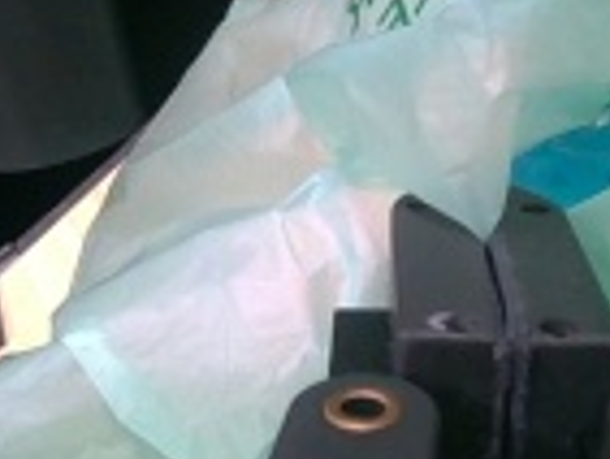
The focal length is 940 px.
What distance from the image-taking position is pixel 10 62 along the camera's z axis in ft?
0.273

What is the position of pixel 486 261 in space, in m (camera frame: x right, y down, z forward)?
(0.018, 0.003, 0.094)

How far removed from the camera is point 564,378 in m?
0.078

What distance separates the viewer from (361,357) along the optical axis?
0.088m

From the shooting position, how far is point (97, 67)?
0.088m

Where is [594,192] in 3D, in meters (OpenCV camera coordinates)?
(0.041, -0.005, 0.132)

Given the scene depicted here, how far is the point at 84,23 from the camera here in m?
0.086

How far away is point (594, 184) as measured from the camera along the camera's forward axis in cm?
13.4

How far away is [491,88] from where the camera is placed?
0.118m

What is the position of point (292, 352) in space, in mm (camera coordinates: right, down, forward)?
(-1, 15, 120)

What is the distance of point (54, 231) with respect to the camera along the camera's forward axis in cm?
43.9

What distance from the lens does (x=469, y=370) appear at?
80 millimetres
